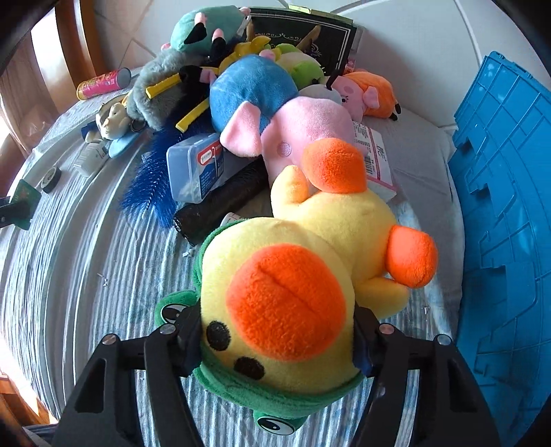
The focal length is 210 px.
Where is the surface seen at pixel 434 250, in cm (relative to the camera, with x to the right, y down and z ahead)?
(9.2, 1.0, 9.6)

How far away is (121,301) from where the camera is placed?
0.596 ft

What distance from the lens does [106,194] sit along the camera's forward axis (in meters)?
0.233

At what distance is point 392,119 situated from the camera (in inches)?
14.73

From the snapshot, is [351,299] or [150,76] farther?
[150,76]

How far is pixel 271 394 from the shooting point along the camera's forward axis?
0.232 feet

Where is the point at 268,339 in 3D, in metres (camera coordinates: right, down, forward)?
(-0.002, 0.039, 0.071)

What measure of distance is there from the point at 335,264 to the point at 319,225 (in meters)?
0.029

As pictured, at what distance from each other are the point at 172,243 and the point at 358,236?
0.621 feet

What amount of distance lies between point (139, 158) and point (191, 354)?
304 millimetres

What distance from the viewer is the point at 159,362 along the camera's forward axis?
0.055 metres

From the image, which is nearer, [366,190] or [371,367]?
[371,367]

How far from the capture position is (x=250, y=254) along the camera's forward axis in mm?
89

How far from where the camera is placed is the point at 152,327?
17.6 cm

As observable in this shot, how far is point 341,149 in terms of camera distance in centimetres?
11.2

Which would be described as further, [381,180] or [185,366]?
[381,180]

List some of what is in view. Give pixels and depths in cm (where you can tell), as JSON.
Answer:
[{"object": "blue crate", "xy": [499, 206]}, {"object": "duck plush", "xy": [293, 275], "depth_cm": 7.9}]

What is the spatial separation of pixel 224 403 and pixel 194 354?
0.142 metres
